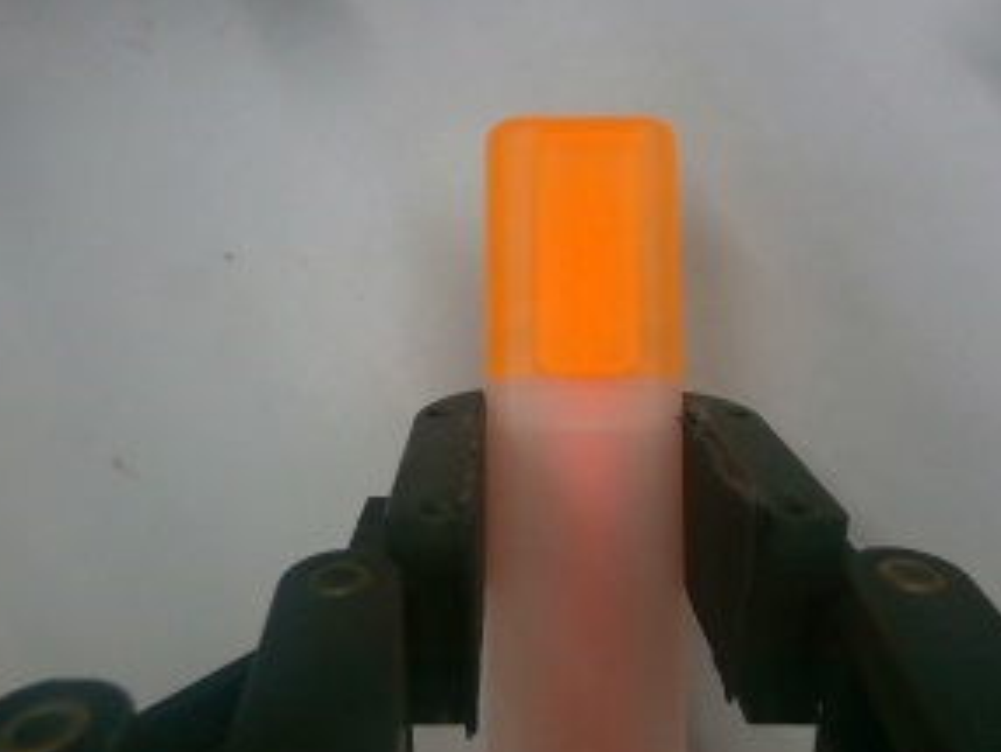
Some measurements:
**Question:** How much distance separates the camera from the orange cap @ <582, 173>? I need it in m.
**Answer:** Maybe 0.086m.

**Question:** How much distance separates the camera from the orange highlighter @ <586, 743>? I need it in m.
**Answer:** Maybe 0.083m.

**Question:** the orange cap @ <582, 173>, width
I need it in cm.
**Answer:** Close to 2.2cm.

